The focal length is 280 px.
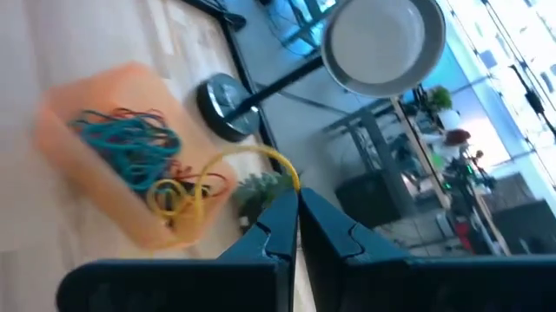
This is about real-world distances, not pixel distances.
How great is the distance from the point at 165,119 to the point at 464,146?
11.772 ft

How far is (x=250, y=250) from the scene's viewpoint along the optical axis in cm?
6.1

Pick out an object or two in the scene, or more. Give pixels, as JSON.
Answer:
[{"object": "yellow rubber band", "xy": [264, 149]}]

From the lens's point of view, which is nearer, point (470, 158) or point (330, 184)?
point (330, 184)

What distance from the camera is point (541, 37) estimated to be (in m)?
3.096

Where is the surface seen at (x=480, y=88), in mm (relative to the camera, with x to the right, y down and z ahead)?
(2445, -784, 3362)

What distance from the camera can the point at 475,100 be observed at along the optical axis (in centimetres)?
333.7

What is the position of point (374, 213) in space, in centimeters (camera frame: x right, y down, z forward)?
(88.4, 53.9, 255.2)

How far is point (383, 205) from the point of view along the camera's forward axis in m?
2.516

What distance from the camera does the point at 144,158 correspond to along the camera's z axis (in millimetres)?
301

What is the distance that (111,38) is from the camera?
0.383 meters

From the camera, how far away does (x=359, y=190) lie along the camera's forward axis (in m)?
2.620

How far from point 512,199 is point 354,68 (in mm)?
3809

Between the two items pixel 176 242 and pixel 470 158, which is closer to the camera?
pixel 176 242

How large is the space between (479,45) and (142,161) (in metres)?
4.236

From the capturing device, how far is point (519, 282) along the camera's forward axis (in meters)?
0.036

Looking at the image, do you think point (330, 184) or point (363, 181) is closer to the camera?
point (363, 181)

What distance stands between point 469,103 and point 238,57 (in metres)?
3.673
